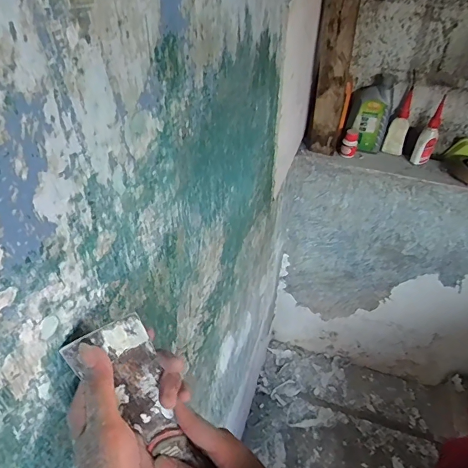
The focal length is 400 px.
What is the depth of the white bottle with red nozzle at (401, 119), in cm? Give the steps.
Endpoints: (412, 86), (393, 155)
True size ≈ 19.3 cm
Size in pixels = sqrt((412 - 393)^2 + (155 - 86)^2) = 72 px
Distance = focal length * true size / size in pixels = 400 * 19.3 / 72 = 107.2 cm
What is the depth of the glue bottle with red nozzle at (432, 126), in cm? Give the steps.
Endpoints: (446, 95), (416, 165)
True size ≈ 19.8 cm
Size in pixels = sqrt((446 - 416)^2 + (165 - 95)^2) = 76 px
Distance = focal length * true size / size in pixels = 400 * 19.8 / 76 = 104.2 cm
